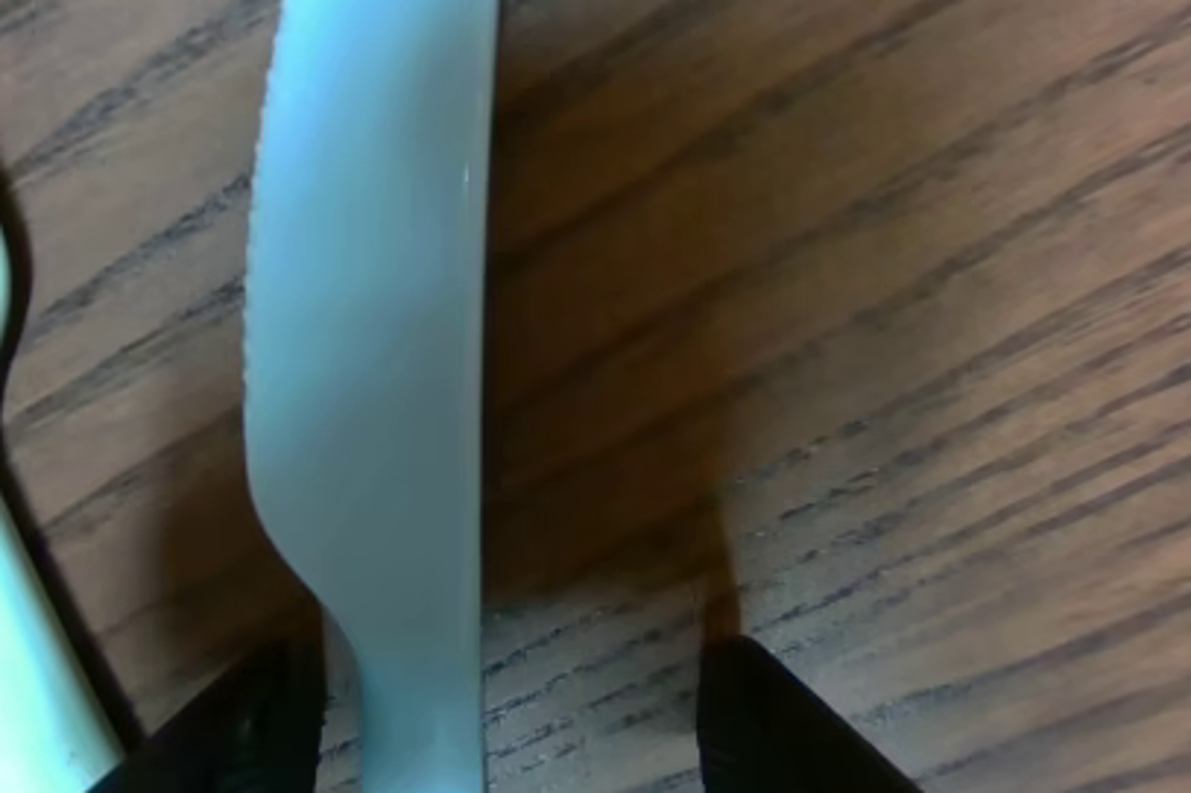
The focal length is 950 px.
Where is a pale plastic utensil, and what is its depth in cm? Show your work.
Pixel: (364, 299)
Opposite edges: (246, 329), (477, 334)
Size in the image = √((477 − 246)² + (334 − 329)²) = 231 px
True size ≈ 2.1 cm
Distance = focal length × true size ÷ size in the image = 950 × 2.1 ÷ 231 = 8.6 cm
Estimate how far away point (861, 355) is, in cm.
8.7
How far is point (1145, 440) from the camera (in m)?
0.089
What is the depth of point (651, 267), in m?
0.086
